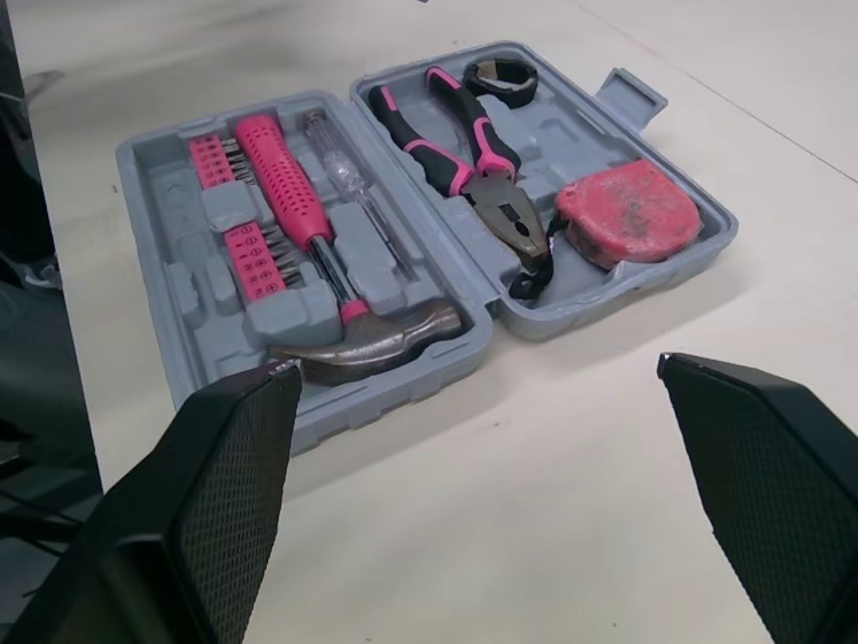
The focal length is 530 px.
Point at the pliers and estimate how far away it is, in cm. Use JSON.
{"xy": [500, 205], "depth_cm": 25.5}
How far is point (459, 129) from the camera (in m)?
0.302
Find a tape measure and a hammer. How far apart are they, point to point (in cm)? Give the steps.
Tape measure: pixel (629, 216), depth ≈ 24.2 cm
Hammer: pixel (298, 201), depth ≈ 25.2 cm
Gap in the image plane ≈ 15.4 cm
Depth gap = 25.2 − 24.2 = 1.0 cm
Straight-line distance = √(gap in the image plane² + depth gap²) = √(15.4² + 1.0²) = 15.4 cm
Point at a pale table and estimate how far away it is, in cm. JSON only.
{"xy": [536, 510], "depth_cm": 18.1}
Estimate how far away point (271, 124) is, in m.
0.295
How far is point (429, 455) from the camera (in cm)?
19.3
